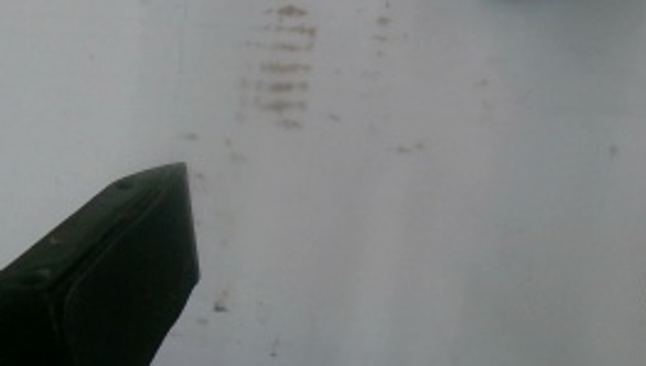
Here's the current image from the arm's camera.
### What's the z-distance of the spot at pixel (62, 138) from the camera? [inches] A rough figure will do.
13in

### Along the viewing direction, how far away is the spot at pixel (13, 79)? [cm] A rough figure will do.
34cm

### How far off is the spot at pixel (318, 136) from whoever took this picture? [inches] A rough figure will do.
13in

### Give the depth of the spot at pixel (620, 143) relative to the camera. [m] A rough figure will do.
0.30m

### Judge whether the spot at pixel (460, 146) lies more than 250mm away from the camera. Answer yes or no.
yes

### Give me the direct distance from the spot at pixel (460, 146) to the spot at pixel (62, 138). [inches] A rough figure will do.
9in

